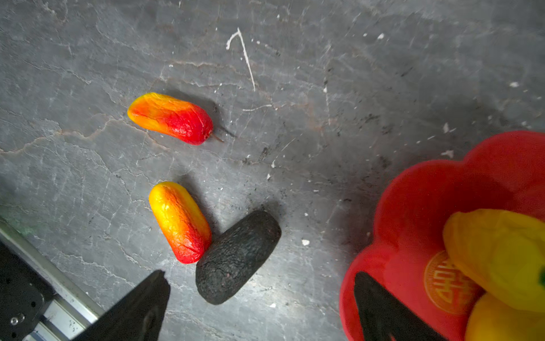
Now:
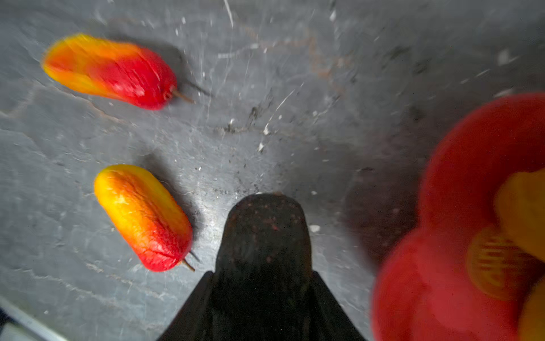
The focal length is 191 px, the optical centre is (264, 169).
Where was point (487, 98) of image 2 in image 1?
[435, 155]
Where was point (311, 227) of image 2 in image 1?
[302, 241]
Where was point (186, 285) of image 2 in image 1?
hidden
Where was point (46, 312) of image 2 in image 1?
[87, 293]
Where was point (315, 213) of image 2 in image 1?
[306, 230]
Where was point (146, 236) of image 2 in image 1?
[181, 235]
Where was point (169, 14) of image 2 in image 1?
[211, 80]
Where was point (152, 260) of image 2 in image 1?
[183, 253]
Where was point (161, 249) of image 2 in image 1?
[191, 245]
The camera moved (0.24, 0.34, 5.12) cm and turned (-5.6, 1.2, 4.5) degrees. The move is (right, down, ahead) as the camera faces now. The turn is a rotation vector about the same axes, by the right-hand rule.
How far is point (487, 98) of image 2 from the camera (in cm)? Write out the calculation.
In image 1: (435, 155)
Lens distortion: small
With the camera's turn undone = (435, 155) rotated by (5.6, -1.2, -4.5) degrees = (428, 123)
Disparity in x = 428 - 487 = -59 px
Pixels from centre = 428 - 264 = 164 px
Depth = (focal length · move right - pixels from centre · move ahead) / disparity = (191 · 0.24 - 164 · 5.12) / (-59) = (45.84 - 839.68) / (-59) = -793.84 / (-59) = 13.5 cm
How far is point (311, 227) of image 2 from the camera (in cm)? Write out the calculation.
In image 1: (302, 241)
Lens distortion: small
With the camera's turn undone = (302, 241) rotated by (5.6, -1.2, -4.5) degrees = (301, 217)
Disparity in x = 301 - 311 = -10 px
Pixels from centre = 301 - 264 = 37 px
Depth = (focal length · move right - pixels from centre · move ahead) / disparity = (191 · 0.24 - 37 · 5.12) / (-10) = (45.84 - 189.44) / (-10) = -143.6 / (-10) = 14.4 cm
